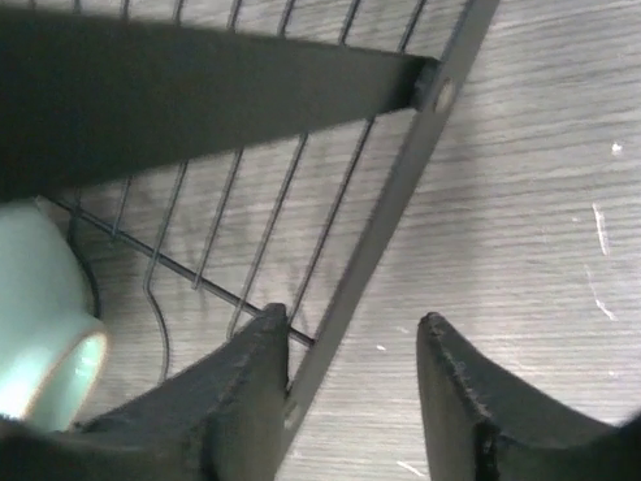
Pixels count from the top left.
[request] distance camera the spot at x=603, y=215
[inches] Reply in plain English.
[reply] Close to 6.5 in.
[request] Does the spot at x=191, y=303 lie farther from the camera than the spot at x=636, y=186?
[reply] Yes.
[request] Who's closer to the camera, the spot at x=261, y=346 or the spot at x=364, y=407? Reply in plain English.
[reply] Looks like the spot at x=261, y=346.
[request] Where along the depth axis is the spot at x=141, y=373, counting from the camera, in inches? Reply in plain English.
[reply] The camera is 9.9 in from the spot at x=141, y=373.
